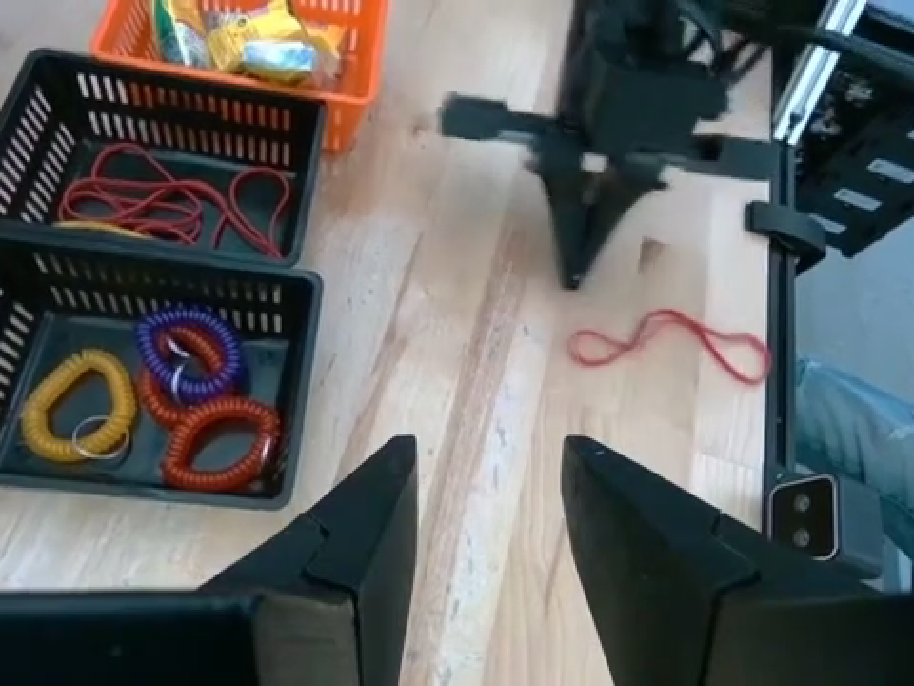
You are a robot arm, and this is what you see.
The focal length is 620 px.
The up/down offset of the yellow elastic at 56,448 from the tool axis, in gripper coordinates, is 8.3cm down.
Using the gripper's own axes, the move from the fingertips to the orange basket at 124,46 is 18.4cm left, 9.8cm up and 28.5cm forward.
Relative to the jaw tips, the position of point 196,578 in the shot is lower.
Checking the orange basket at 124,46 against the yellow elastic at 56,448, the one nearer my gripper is the yellow elastic.
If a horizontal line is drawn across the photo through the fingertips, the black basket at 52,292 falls above it.
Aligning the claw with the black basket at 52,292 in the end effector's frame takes 20.0cm left and 2.2cm down.
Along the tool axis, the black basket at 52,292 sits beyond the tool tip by 19.9cm.
